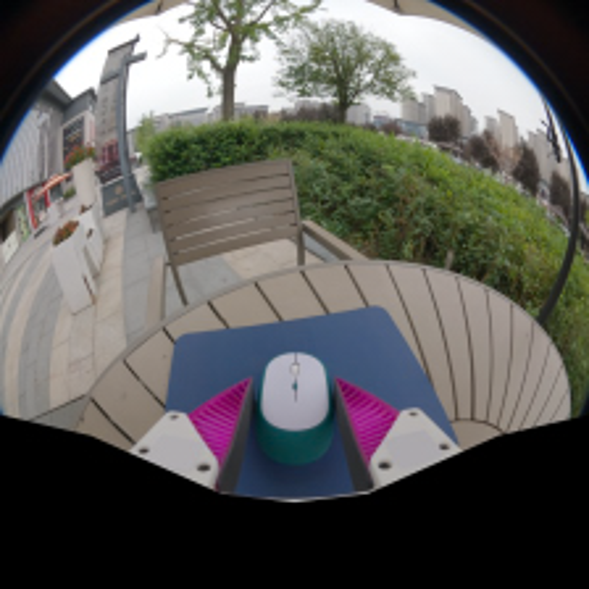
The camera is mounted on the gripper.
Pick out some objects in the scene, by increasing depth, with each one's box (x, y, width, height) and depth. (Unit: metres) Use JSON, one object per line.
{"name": "blue mouse pad", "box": [166, 308, 292, 192], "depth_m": 0.235}
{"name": "brown slatted chair", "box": [155, 160, 150, 145], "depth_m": 0.681}

